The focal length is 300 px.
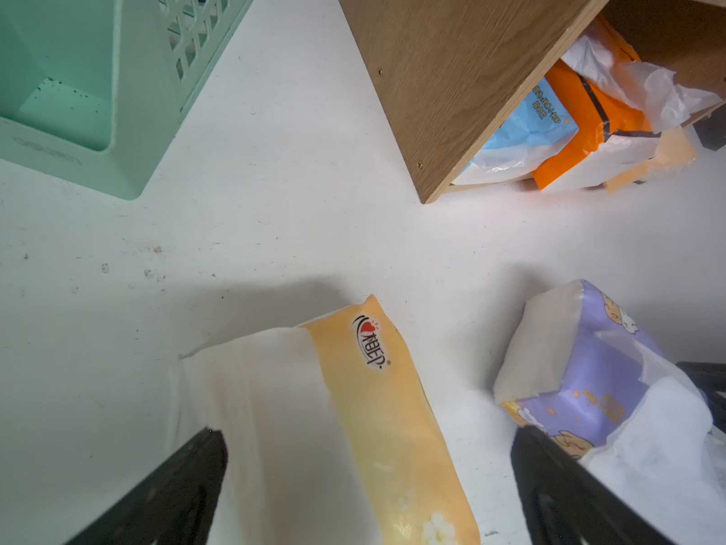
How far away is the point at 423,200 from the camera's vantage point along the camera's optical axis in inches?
10.32

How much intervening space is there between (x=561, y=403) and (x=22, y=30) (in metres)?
0.363

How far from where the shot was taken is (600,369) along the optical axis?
0.173 metres

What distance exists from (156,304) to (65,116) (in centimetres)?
13.3

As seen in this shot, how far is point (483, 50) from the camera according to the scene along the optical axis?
17.7cm

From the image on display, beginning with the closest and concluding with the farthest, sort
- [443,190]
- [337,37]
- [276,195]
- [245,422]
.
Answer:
[245,422] → [276,195] → [443,190] → [337,37]

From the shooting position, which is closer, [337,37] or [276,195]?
[276,195]

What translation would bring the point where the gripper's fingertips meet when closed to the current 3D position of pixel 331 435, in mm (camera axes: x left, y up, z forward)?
(16, -18, 39)

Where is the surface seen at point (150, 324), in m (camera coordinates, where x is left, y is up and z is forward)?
(0.123, -0.028, 0.180)

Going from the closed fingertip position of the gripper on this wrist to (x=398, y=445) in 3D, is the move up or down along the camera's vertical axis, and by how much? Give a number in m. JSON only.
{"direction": "down", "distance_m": 0.027}

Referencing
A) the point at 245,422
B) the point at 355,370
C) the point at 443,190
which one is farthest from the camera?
the point at 443,190

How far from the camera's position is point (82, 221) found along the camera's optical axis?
187 mm

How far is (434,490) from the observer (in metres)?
0.143

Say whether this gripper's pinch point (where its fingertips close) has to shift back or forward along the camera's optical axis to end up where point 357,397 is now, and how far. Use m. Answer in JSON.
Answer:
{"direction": "forward", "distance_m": 0.052}

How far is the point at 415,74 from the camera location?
0.771 ft

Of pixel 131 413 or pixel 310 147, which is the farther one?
pixel 310 147

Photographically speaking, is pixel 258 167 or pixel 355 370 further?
pixel 258 167

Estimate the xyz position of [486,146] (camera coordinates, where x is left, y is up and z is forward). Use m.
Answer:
(-0.091, 0.087, 0.222)

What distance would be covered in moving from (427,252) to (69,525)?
0.819ft

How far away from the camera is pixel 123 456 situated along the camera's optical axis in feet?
0.521

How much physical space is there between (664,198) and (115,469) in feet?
1.940

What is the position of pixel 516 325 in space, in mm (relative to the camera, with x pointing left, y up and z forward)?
(-129, -41, 253)

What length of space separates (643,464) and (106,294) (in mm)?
301

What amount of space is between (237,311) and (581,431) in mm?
211

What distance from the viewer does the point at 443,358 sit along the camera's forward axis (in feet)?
0.738

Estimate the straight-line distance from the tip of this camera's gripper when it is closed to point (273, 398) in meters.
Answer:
0.055

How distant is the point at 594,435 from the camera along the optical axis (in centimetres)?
16.3
